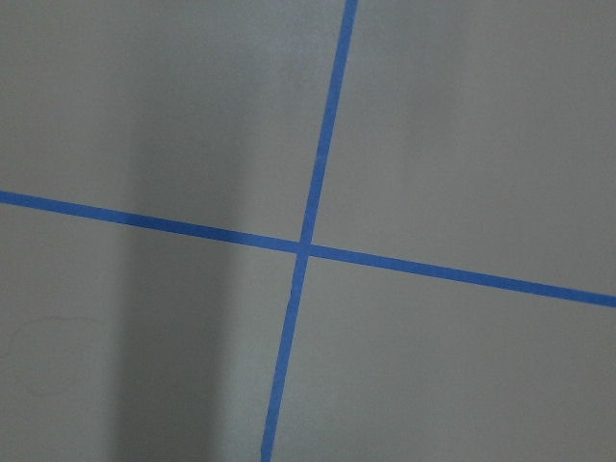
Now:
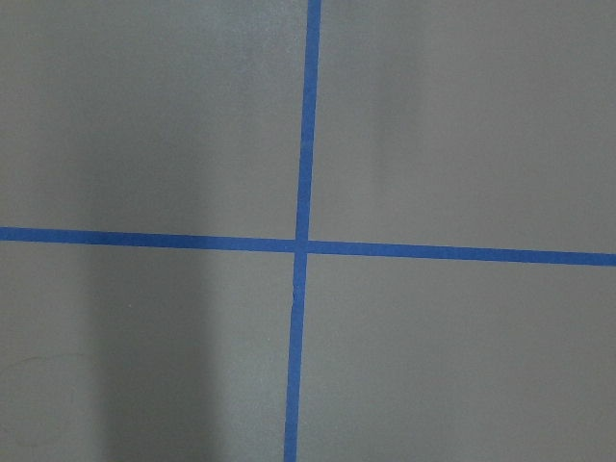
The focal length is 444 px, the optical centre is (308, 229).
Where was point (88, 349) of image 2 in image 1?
[103, 315]
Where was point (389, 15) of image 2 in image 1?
[409, 53]
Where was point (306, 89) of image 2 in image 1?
[327, 110]
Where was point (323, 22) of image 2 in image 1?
[350, 52]
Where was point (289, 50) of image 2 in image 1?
[316, 73]
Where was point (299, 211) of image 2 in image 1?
[307, 217]
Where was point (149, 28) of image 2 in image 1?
[196, 40]
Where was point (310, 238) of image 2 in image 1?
[313, 242]
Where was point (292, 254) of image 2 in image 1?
[294, 255]
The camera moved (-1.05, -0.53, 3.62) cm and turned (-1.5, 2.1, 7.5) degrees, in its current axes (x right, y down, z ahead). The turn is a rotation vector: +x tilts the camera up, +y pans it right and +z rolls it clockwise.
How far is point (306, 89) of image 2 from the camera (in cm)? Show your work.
Match in image 1: (327, 110)
Lens distortion: small
Corrected for the turn = (327, 110) rotated by (1.5, -2.1, -7.5) degrees = (294, 97)
Parallax in x = 294 - 306 = -12 px
Pixels from centre = 294 - 308 = -14 px
Depth = (focal length · move right - pixels from centre · move ahead) / parallax = (444 · (-1.05) - (-14) · 3.62) / (-12) = (-466.2 - (-50.68)) / (-12) = -415.52 / (-12) = 34.6 cm
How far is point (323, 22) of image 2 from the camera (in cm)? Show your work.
Match in image 1: (350, 52)
Lens distortion: small
Corrected for the turn = (350, 52) rotated by (1.5, -2.1, -7.5) degrees = (310, 36)
Parallax in y = 36 - 22 = 14 px
Pixels from centre = 36 - 229 = -193 px
Depth = (focal length · move down - pixels from centre · move ahead) / parallax = (444 · (-0.53) - (-193) · 3.62) / 14 = (-235.32 - (-698.66)) / 14 = 463.34 / 14 = 33.1 cm
